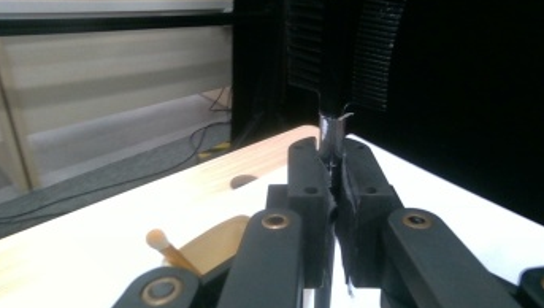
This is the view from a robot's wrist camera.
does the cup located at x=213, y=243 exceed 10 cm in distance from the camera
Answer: Yes
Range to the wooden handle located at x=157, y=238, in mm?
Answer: 213 mm
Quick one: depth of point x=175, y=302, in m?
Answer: 0.055 m
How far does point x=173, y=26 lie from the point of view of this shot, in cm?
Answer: 106.9 cm
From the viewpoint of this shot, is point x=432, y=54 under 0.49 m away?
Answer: No
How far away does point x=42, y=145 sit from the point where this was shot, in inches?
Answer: 57.5 in
